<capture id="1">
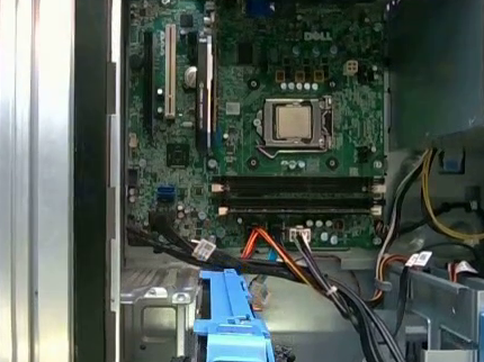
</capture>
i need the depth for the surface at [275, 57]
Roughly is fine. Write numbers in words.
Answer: Forty-three centimetres
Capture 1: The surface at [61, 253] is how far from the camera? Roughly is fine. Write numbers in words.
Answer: Forty-two centimetres
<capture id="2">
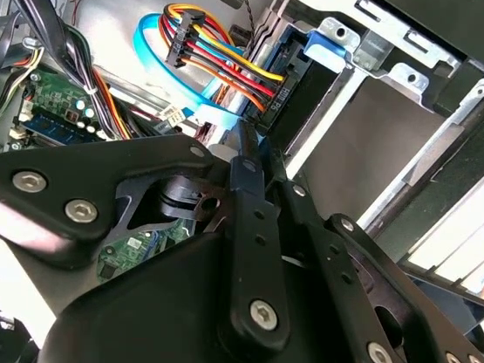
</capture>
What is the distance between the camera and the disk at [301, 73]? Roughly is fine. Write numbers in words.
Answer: Fifteen centimetres
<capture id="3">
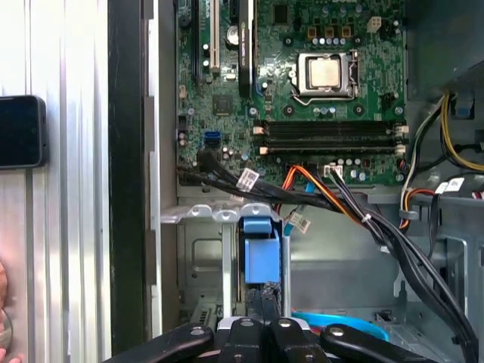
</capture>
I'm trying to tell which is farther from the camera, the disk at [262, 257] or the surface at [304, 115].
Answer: The surface at [304, 115]
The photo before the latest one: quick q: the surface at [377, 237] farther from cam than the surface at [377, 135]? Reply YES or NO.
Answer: NO
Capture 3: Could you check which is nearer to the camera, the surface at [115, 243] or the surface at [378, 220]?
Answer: The surface at [115, 243]
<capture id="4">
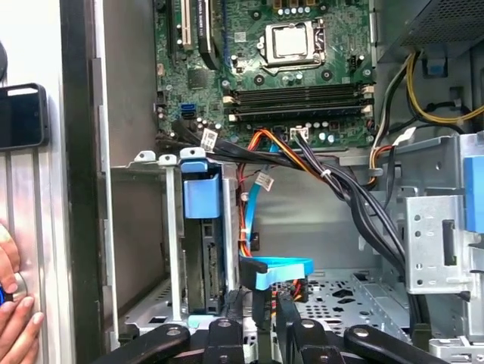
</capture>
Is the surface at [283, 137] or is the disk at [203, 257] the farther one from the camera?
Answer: The surface at [283, 137]
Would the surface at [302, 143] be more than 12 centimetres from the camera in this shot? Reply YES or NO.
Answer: YES
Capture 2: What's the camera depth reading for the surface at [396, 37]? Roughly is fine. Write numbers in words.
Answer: Thirteen centimetres
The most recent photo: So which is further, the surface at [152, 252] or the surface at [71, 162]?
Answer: The surface at [152, 252]
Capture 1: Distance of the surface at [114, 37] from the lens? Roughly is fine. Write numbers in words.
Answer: Twenty-seven centimetres
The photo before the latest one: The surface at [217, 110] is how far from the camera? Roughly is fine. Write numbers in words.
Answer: Thirty-two centimetres
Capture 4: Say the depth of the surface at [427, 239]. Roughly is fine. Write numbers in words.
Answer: Eighteen centimetres
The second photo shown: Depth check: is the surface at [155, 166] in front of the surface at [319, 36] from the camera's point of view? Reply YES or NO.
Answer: YES
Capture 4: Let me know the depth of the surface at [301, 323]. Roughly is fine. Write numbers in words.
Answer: Eleven centimetres
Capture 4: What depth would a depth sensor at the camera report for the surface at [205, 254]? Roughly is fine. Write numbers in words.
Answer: Twenty-one centimetres
